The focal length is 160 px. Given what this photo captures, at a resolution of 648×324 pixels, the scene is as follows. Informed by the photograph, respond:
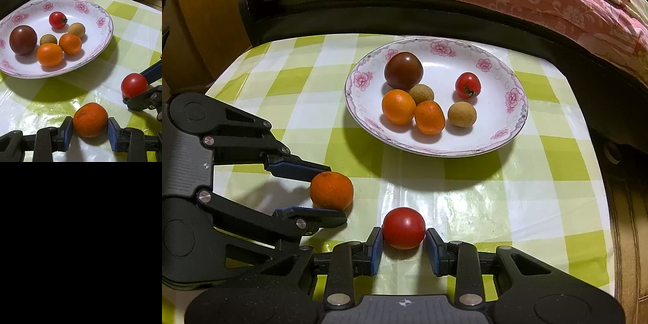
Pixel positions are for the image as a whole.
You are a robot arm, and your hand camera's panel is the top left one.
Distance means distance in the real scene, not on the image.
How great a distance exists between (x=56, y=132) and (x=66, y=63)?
0.11 metres

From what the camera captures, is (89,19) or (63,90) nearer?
(63,90)

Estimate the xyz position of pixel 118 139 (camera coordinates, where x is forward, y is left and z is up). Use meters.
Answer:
(0.105, -0.026, -0.041)

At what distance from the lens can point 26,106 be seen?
181 mm

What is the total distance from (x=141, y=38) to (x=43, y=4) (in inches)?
7.16

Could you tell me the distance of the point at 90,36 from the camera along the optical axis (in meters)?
0.23

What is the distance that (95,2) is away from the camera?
0.999ft

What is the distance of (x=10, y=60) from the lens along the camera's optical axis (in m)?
0.21

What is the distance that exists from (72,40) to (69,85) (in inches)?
2.21

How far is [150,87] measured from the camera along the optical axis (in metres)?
0.19

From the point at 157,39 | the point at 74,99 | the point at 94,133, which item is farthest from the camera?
the point at 157,39

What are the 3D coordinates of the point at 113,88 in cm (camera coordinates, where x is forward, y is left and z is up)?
(19.0, -3.9, -0.9)

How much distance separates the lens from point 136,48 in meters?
0.23

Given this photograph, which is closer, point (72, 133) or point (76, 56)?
point (72, 133)

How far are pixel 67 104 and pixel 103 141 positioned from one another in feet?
0.19

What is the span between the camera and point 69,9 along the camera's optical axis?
26.5 cm

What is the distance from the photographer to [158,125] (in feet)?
0.52
